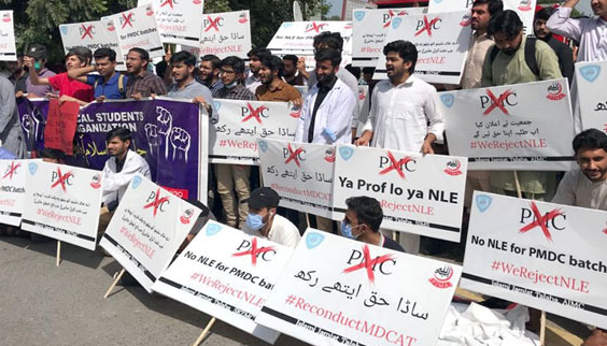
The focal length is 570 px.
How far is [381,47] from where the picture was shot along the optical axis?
7051 mm

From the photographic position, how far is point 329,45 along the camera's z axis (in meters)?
5.85

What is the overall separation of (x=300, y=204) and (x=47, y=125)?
3797 millimetres

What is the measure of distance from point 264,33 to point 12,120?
12.1 m

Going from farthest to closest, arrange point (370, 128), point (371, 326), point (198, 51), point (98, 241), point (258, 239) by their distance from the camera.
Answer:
1. point (198, 51)
2. point (98, 241)
3. point (370, 128)
4. point (258, 239)
5. point (371, 326)

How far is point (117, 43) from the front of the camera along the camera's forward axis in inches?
309

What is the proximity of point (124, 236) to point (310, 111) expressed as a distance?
207cm

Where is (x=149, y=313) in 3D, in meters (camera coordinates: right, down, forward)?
(-1.21, 1.10, 4.47)

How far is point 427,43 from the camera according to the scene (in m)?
5.89

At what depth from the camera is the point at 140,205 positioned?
194 inches

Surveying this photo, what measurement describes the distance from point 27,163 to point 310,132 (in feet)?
9.93

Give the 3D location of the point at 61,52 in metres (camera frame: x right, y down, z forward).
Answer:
(-4.61, -2.31, 10.86)

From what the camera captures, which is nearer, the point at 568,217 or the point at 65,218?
the point at 568,217

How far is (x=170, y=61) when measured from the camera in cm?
636

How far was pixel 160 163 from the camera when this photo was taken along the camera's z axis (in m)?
6.23

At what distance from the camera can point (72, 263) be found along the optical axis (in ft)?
18.2

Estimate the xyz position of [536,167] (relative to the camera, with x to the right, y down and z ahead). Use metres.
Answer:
(1.90, -0.05, 4.71)

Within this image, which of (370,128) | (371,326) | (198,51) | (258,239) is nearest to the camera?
(371,326)

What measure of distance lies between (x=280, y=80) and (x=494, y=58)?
7.53ft

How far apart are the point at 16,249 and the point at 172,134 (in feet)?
6.58

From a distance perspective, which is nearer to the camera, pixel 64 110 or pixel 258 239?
pixel 258 239

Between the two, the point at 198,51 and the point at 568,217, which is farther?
the point at 198,51

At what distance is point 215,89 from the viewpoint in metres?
6.77
